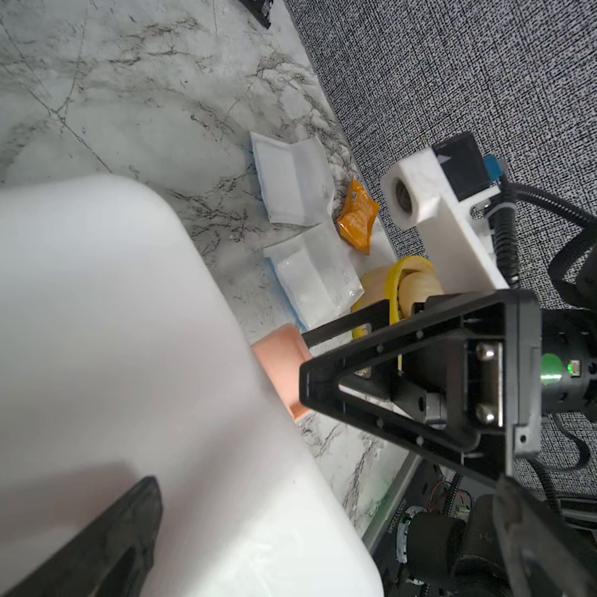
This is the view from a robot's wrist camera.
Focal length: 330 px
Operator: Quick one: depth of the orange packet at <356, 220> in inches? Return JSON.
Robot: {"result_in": 17.2}
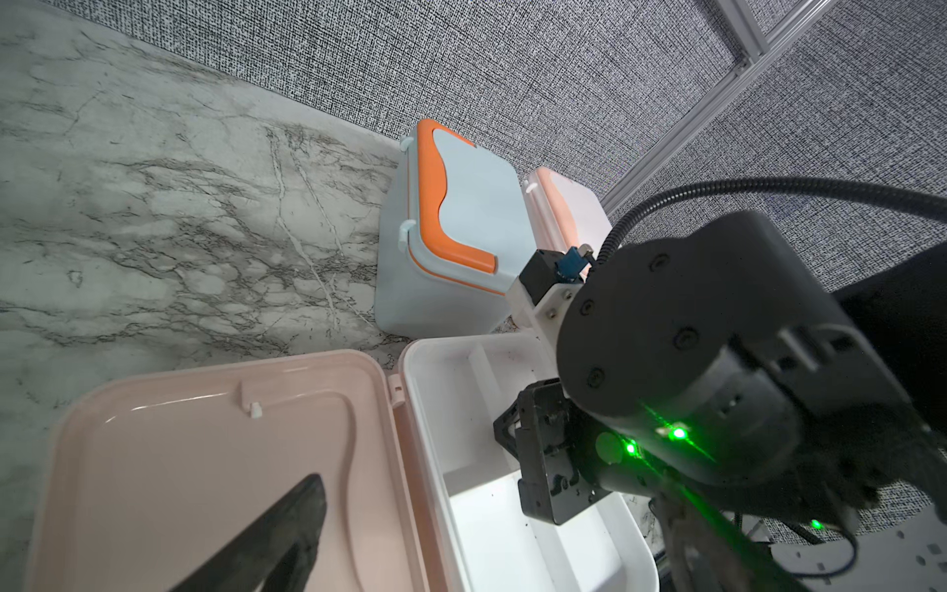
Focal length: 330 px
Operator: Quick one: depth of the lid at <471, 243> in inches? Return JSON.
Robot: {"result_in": 12.7}
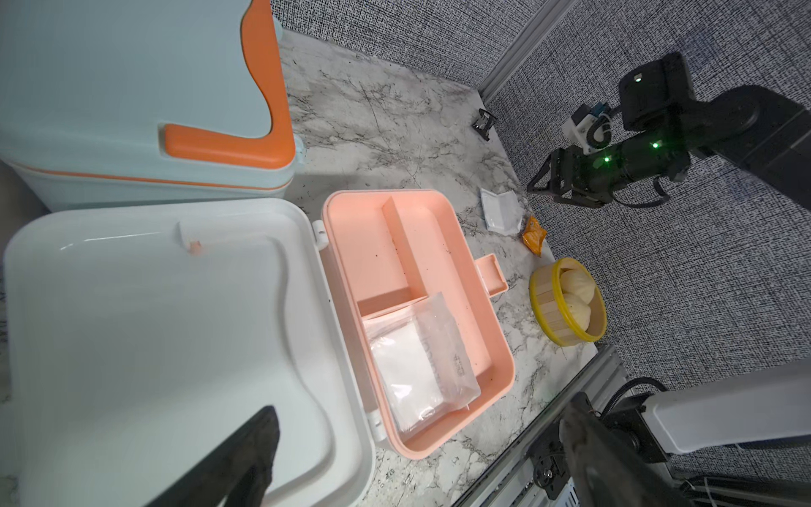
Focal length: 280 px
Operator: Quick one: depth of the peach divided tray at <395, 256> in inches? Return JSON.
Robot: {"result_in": 11.2}
